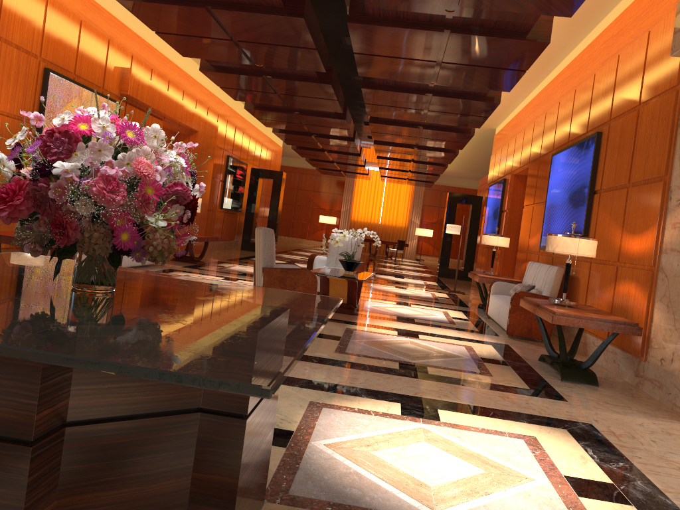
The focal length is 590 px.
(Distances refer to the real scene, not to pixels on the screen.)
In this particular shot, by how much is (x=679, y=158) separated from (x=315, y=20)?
4.32 metres

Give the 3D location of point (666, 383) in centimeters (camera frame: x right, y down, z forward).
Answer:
(262, 122, 472)

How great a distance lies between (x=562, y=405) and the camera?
426 centimetres

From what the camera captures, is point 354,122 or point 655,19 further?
point 354,122

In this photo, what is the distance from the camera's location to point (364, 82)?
9260mm

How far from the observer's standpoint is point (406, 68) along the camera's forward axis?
7.85 metres

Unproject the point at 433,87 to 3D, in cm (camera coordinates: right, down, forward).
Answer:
(144, -220, 903)

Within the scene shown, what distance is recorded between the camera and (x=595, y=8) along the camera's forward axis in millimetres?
7301

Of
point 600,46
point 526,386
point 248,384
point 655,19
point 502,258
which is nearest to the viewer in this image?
point 248,384

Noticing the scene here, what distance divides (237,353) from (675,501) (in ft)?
8.13

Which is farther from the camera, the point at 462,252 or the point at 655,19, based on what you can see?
the point at 462,252

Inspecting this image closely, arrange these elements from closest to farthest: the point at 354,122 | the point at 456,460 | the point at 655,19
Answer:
the point at 456,460 < the point at 655,19 < the point at 354,122

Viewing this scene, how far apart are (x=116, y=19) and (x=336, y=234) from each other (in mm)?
4901

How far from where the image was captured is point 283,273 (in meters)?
5.86

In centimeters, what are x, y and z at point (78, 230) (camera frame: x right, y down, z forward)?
(-80, 0, 180)

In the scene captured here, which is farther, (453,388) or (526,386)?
(526,386)

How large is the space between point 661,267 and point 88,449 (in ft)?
16.2

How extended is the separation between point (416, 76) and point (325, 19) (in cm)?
183

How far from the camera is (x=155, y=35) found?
10.6 m

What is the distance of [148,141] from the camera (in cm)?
189

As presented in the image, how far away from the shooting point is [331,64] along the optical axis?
11.4m

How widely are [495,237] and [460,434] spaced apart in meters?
6.58

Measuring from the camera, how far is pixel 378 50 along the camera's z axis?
7.21 m
